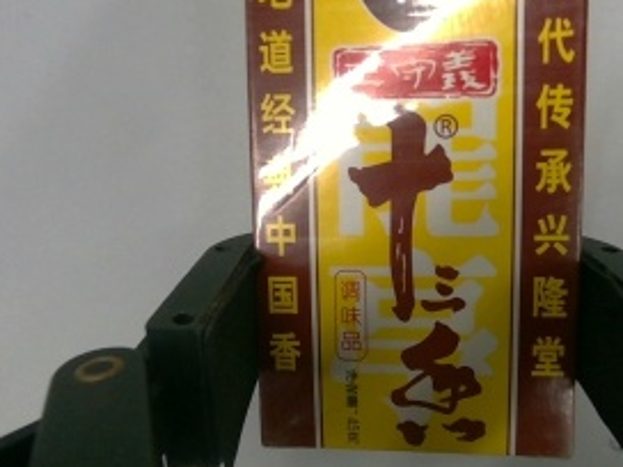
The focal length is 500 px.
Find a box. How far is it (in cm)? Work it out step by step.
Position in the image: (418, 60)
Endpoints: (255, 210), (580, 210)
Size in pixels = 580 - 255 = 325 px
Real size ~ 5.3 cm
Distance from the camera = focal length * real size / size in pixels = 500 * 5.3 / 325 = 8.2 cm
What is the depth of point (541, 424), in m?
0.086
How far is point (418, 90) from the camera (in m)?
0.085
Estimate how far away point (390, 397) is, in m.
0.092
